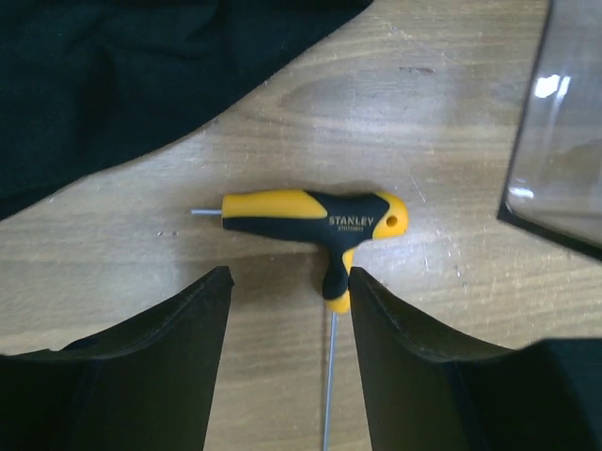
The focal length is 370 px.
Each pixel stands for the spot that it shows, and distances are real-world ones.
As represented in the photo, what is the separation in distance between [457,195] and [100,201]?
157mm

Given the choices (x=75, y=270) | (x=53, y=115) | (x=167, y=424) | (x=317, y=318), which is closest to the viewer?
(x=167, y=424)

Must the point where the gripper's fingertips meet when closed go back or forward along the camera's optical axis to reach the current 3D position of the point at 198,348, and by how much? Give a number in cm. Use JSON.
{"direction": "back", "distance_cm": 4.1}

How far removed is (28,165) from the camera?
0.368ft

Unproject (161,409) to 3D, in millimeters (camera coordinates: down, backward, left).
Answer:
(40, -81, 31)

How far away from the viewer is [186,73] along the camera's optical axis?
12.5cm

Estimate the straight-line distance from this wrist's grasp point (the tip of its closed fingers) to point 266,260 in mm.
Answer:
20

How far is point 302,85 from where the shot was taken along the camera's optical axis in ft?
0.49

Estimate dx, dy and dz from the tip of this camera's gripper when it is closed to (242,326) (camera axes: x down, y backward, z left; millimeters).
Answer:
(26, -23, 22)

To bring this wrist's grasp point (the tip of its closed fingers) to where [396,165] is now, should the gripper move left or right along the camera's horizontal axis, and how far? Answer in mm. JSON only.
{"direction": "right", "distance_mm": 48}

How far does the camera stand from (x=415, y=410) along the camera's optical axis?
0.06 m

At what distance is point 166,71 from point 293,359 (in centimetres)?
13.7

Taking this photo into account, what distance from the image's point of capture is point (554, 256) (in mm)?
192

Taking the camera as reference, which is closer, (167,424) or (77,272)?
(167,424)

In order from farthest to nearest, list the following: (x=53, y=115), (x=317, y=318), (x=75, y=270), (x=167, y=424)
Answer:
(x=317, y=318) → (x=75, y=270) → (x=53, y=115) → (x=167, y=424)

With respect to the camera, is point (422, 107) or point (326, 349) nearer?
point (422, 107)

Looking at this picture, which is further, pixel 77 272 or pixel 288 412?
pixel 288 412

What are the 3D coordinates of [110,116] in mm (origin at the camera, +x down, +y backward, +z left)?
(-38, -121, 64)

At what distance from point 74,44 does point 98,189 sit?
0.06 m

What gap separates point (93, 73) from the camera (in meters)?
0.12

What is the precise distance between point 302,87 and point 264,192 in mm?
45

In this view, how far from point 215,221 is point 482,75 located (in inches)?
5.22

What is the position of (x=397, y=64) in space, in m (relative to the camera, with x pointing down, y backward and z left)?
(-0.069, -0.153, -0.039)

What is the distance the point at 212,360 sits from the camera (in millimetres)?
123

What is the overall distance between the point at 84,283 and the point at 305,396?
11.8 centimetres

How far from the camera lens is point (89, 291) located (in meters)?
0.16

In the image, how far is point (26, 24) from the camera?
0.341ft
